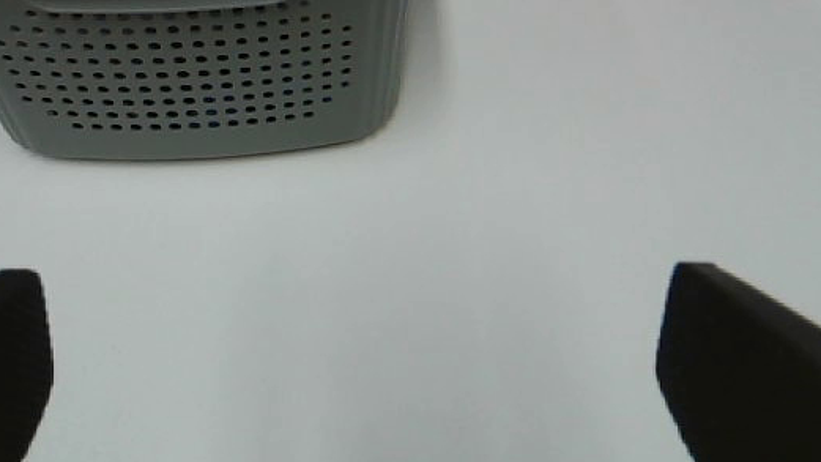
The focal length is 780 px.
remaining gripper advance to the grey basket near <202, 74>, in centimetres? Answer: The grey basket near <202, 74>: 26.7cm.
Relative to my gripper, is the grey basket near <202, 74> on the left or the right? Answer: My answer: left.
